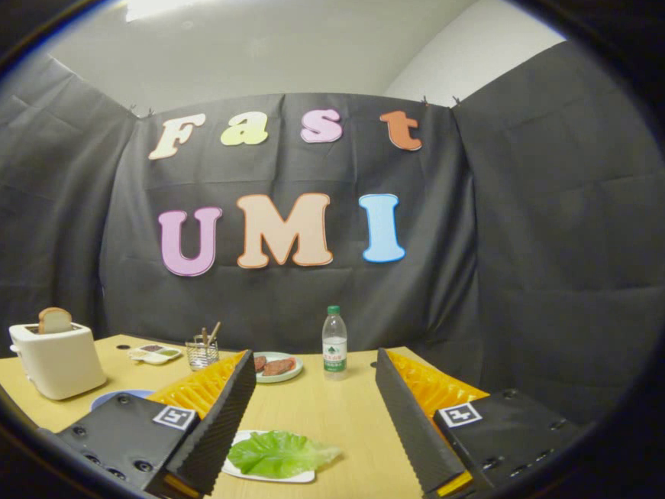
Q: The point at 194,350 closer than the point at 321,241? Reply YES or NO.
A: YES.
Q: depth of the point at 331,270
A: ~951 mm.
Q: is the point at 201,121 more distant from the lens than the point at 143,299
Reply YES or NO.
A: YES.
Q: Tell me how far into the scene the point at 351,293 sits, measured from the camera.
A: ~942 mm.
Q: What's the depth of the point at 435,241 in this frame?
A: ~956 mm.
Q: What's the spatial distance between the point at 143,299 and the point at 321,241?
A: ~835 mm.
